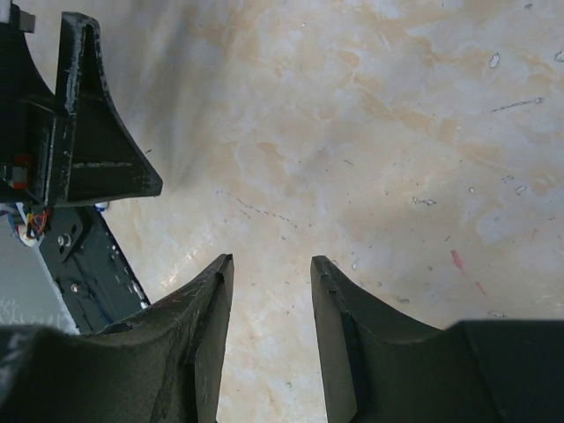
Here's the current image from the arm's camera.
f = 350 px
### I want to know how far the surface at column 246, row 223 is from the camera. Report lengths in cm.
I'd estimate 23.5cm.

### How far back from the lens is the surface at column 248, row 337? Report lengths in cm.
It's about 24.5cm away.

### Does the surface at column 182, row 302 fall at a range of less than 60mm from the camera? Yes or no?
no

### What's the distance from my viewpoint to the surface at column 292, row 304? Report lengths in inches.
Close to 8.7in.

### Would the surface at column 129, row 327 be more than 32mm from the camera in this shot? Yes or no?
yes

